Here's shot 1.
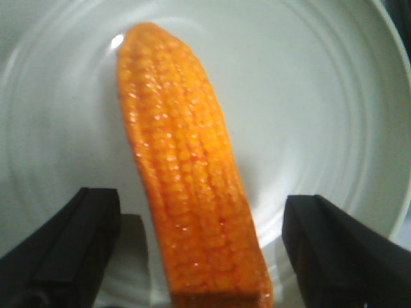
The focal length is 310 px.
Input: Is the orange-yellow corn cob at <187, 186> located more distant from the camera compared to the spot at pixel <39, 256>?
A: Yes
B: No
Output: A
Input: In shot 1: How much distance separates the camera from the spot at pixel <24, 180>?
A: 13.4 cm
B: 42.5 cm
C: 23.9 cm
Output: A
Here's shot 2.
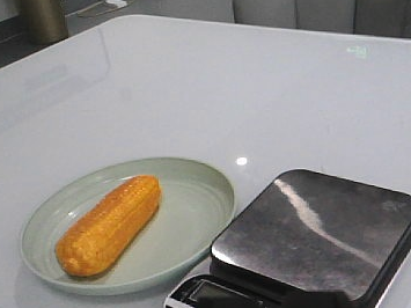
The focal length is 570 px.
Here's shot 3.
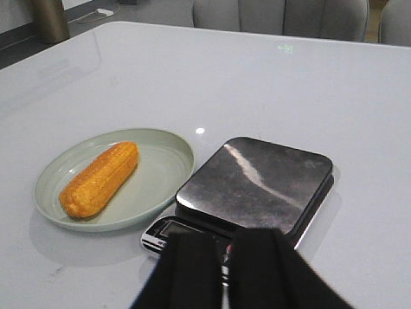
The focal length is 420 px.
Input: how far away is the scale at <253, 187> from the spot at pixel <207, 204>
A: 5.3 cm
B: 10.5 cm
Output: A
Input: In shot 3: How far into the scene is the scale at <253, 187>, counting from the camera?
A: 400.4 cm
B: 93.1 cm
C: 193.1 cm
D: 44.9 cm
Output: D
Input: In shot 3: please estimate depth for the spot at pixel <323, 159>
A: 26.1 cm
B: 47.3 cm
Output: B
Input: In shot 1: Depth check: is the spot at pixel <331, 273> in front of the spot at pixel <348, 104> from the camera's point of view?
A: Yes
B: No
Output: A
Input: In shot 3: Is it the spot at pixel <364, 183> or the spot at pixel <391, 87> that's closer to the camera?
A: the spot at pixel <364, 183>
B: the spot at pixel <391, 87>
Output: A
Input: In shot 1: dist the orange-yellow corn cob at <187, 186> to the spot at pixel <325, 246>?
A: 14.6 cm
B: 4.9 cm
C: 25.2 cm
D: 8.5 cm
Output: B
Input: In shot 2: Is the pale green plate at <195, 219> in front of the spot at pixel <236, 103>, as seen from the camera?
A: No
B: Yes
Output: B
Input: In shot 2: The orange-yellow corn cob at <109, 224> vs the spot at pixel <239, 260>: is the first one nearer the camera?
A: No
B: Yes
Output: A
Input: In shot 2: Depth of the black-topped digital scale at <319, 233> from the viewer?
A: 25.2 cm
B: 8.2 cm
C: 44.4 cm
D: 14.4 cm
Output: C
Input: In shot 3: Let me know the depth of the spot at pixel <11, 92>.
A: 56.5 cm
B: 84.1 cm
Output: B
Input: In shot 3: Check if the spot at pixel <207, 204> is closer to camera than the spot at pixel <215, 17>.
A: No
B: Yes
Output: B
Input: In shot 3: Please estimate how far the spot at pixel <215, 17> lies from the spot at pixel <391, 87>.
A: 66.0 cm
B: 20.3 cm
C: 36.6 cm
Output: A
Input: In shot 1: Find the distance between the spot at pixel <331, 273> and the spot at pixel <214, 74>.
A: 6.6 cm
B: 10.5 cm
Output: B
